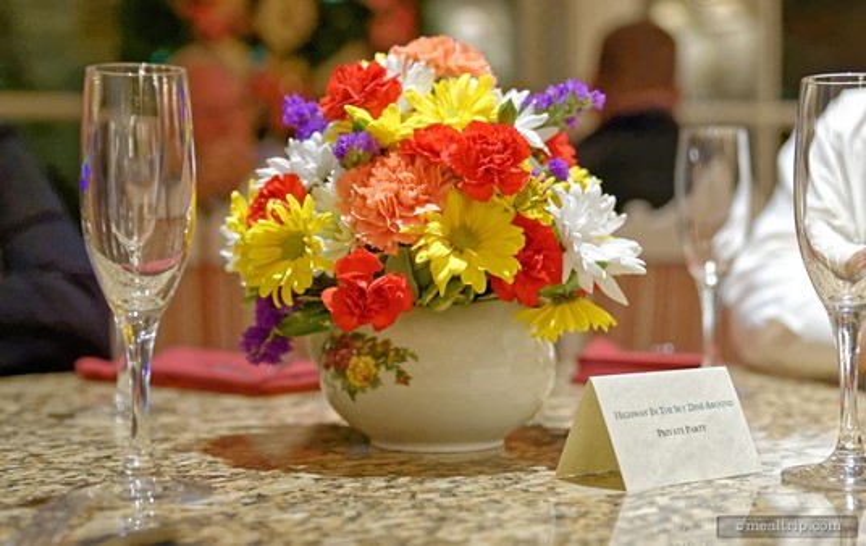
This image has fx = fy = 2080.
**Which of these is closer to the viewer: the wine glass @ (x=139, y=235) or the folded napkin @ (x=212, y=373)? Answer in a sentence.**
The wine glass is closer to the camera.

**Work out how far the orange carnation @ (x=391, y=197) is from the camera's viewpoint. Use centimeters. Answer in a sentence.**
It's roughly 113.4 cm from the lens.

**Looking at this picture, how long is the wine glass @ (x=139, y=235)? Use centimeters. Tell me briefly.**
22.5 cm end to end.

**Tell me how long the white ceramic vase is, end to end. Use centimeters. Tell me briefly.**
Roughly 12.9 cm at its longest.

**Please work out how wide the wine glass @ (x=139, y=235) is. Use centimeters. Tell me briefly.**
Looks like 5.5 cm.

